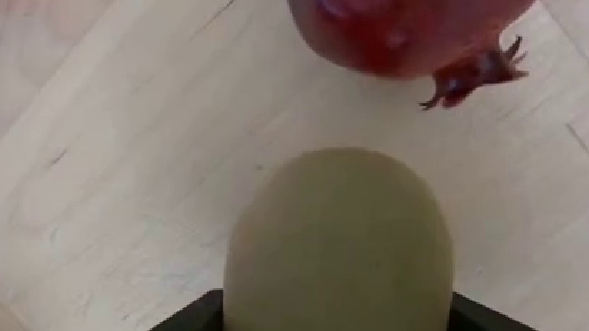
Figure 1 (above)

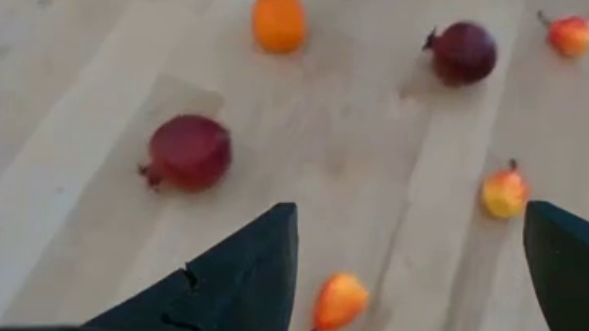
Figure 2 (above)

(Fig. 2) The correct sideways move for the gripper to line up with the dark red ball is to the left.
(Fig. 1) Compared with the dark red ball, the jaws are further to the left in the image.
